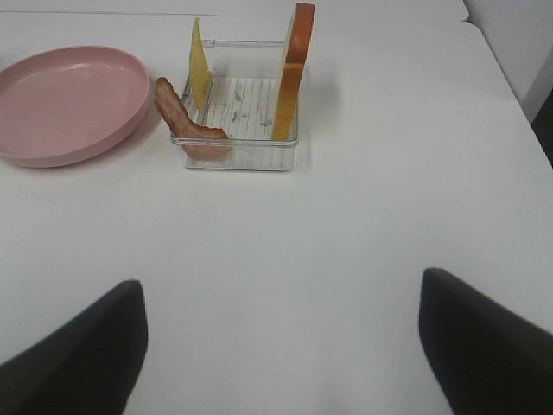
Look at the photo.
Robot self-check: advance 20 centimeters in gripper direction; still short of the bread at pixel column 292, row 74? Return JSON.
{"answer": true}
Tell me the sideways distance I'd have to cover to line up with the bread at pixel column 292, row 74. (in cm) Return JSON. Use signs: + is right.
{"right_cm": 2.3}
